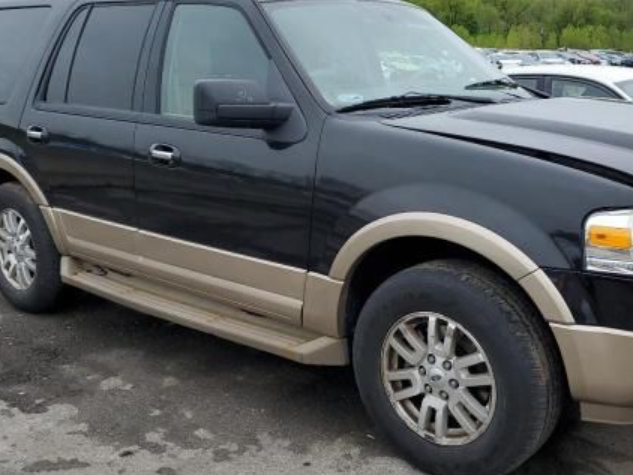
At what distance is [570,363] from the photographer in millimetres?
2782

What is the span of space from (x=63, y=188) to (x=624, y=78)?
4.63 m

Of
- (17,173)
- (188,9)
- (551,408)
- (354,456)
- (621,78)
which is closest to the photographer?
(551,408)

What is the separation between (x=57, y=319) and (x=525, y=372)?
340cm

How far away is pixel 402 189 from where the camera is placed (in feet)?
10.2

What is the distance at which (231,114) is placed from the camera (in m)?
3.36

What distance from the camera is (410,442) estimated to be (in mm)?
3284

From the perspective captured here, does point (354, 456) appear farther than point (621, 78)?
No

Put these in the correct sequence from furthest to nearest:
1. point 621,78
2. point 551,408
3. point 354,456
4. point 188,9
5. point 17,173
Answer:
point 621,78 > point 17,173 > point 188,9 > point 354,456 > point 551,408

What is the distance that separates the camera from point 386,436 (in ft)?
11.1

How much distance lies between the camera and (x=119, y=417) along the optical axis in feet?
12.9

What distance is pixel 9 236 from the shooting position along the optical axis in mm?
5281

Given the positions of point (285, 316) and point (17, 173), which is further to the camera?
point (17, 173)

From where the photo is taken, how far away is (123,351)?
4.77m

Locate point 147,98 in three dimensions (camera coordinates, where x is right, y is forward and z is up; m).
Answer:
(-0.83, 4.17, 0.69)

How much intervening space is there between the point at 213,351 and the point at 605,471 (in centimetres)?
228

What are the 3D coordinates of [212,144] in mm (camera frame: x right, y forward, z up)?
(-468, 3770, 420)

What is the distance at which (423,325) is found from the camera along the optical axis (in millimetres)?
3202

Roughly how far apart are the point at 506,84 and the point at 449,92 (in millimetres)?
544

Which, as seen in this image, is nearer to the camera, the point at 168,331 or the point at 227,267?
the point at 227,267

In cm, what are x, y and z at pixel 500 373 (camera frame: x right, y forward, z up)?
(66, 292, -49)

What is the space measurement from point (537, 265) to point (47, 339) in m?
3.26

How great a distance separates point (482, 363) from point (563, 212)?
67 cm
